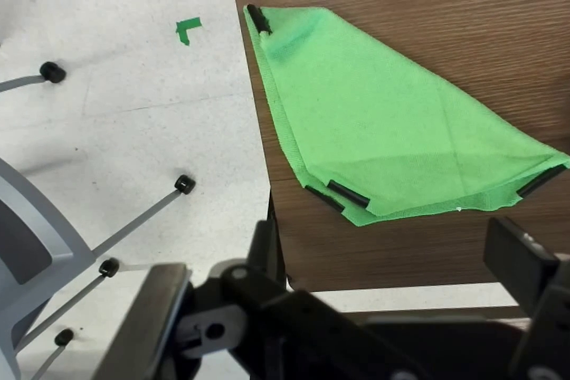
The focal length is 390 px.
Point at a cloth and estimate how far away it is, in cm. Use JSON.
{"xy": [380, 121], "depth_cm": 38.8}
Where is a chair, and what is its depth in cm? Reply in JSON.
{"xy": [27, 254], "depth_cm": 79.2}
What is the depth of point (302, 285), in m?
0.464
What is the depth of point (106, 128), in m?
1.203
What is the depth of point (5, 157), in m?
1.287
